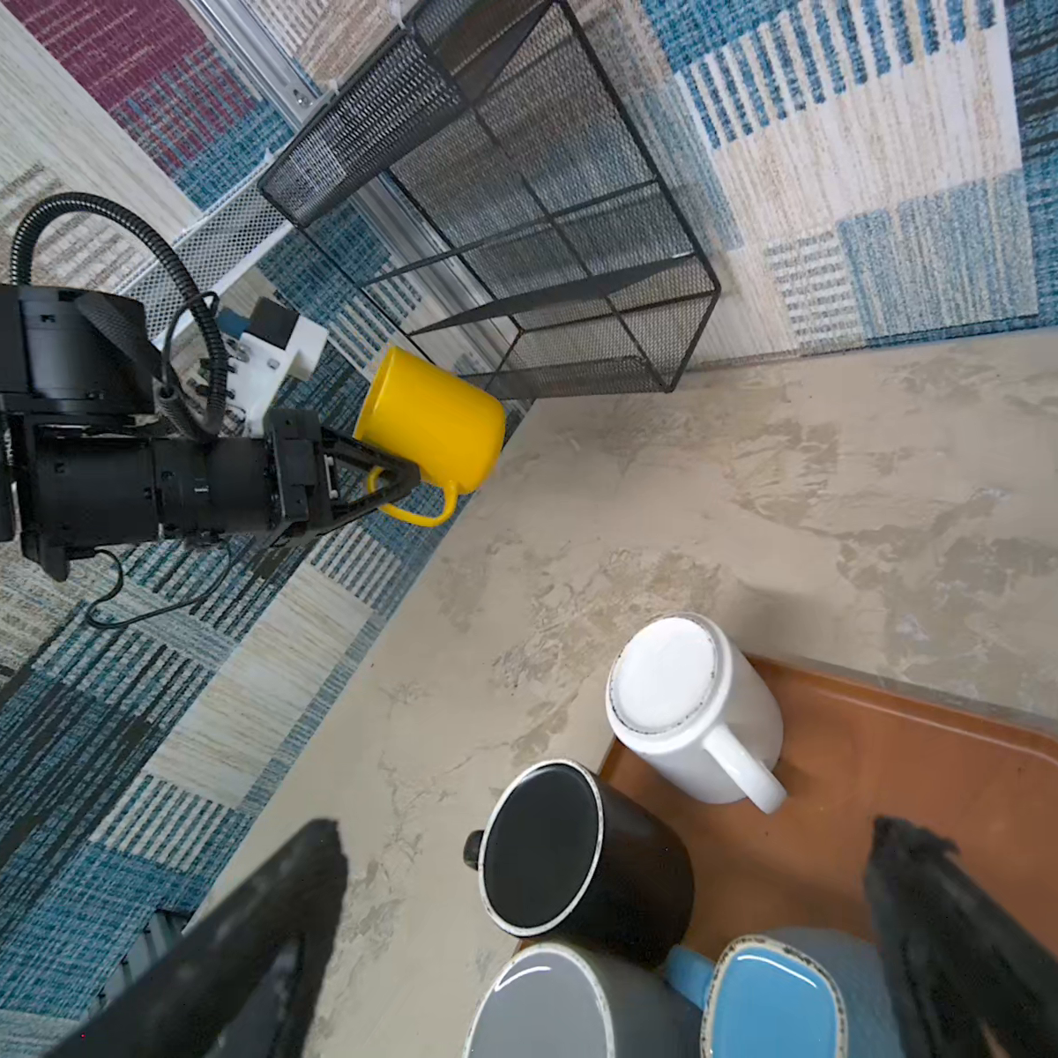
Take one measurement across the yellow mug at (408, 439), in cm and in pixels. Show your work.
Physical size: about 9.5 cm
Edge pixels: (360, 414), (485, 478)
Size in pixels = sqrt((485 - 360)^2 + (478 - 414)^2) = 140 px
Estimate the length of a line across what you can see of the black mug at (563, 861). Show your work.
Physical size: about 12.1 cm
Edge pixels: (492, 813), (680, 941)
Size in pixels = sqrt((680 - 492)^2 + (941 - 813)^2) = 227 px
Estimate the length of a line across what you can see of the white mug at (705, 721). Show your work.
Physical size: about 7.5 cm
Edge pixels: (664, 774), (750, 665)
Size in pixels = sqrt((750 - 664)^2 + (774 - 665)^2) = 139 px
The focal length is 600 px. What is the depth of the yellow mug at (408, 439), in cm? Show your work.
Depth = focal length * physical size / size in pixels = 600 * 9.5 / 140 = 40.7 cm
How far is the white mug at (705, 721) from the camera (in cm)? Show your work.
Depth = focal length * physical size / size in pixels = 600 * 7.5 / 139 = 32.4 cm
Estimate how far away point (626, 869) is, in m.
0.30
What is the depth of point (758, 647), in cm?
41.6
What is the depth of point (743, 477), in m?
0.52
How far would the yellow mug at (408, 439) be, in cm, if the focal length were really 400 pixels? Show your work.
Depth = focal length * physical size / size in pixels = 400 * 9.5 / 140 = 27.1 cm
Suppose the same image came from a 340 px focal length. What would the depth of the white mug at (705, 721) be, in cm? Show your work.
Depth = focal length * physical size / size in pixels = 340 * 7.5 / 139 = 18.3 cm
